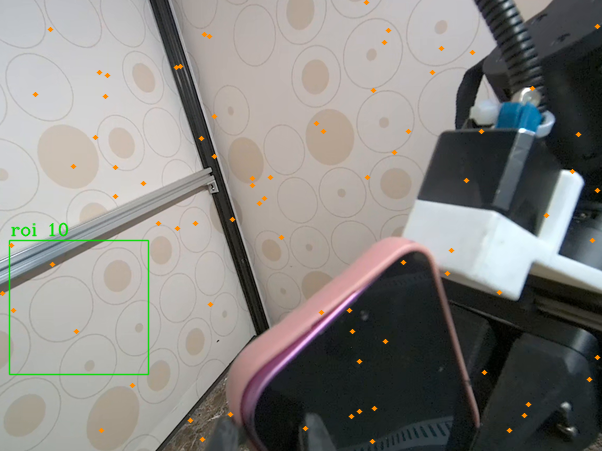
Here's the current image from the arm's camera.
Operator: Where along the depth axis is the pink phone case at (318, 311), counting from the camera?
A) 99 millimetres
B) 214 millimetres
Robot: A)
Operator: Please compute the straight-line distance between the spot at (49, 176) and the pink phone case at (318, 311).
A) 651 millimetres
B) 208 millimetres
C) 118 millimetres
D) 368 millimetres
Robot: A)
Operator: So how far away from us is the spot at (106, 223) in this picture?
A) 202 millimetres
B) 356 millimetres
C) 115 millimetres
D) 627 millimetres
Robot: D)
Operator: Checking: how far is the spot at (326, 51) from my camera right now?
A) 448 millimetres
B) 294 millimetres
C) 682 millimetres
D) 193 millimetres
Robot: C)
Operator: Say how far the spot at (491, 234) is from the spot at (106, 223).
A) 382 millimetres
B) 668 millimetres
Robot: B)
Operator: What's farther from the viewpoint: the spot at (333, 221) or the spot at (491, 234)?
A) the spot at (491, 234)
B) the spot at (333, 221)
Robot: B)
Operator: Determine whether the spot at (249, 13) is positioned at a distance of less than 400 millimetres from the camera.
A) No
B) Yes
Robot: A)
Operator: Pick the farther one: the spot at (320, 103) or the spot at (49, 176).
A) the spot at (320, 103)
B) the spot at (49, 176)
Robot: A)
